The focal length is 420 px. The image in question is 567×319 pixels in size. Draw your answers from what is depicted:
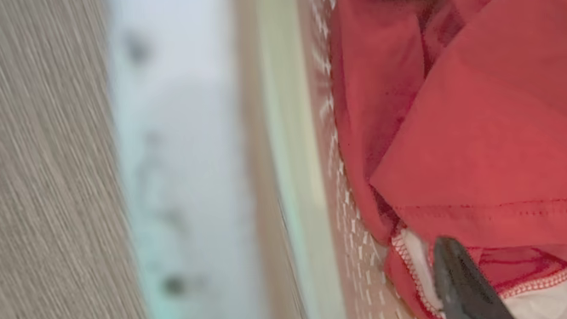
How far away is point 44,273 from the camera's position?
0.219 meters

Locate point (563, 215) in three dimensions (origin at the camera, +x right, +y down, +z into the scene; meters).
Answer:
(0.091, 0.018, 0.122)

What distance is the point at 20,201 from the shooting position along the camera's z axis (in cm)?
21.2

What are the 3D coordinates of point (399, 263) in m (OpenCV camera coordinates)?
(0.046, 0.042, 0.160)

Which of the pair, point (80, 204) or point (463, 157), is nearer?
point (463, 157)

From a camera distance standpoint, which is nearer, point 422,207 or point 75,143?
point 422,207

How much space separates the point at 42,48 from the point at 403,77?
152 mm

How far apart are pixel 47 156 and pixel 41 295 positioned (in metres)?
0.071

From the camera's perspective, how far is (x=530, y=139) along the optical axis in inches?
4.83

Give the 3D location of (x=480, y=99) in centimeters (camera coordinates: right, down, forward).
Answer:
(6.0, -1.9, 12.2)

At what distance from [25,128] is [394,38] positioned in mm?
165

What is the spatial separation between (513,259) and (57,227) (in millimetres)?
204

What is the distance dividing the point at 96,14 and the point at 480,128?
16.3cm

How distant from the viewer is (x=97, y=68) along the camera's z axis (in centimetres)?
19.8

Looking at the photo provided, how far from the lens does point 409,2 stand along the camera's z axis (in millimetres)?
142

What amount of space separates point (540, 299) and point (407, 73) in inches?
4.00

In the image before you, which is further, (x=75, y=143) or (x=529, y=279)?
(x=75, y=143)

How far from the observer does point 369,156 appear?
14.9cm

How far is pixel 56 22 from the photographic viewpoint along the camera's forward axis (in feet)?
0.643

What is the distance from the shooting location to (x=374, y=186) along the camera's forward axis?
5.84 inches

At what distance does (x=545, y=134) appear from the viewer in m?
0.122
